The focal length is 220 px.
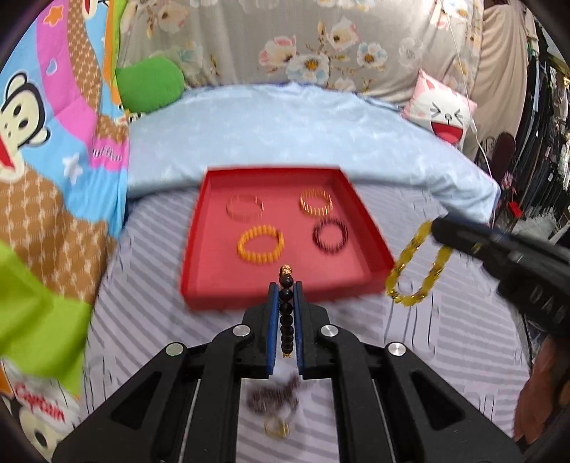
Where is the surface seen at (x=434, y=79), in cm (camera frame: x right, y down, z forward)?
(81.3, -82.7, 76.3)

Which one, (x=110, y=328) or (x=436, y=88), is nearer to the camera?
(x=110, y=328)

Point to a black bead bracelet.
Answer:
(286,313)

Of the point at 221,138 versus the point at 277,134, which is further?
the point at 277,134

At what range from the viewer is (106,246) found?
10.94 inches

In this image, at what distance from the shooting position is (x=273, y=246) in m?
0.31

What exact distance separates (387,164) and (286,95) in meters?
0.62

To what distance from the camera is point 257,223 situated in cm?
33.6

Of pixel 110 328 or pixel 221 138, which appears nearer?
pixel 110 328

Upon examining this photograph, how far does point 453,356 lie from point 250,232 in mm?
344

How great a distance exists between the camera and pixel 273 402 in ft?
0.55

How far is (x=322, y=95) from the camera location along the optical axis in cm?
88.7

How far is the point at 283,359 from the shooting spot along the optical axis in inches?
7.89

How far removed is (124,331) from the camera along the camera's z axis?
191 millimetres

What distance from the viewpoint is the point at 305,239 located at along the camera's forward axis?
1.050 feet

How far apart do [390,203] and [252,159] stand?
0.29 m

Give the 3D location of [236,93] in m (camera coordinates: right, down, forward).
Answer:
(-0.216, -0.607, 0.813)

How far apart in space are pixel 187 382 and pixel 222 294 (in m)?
0.14
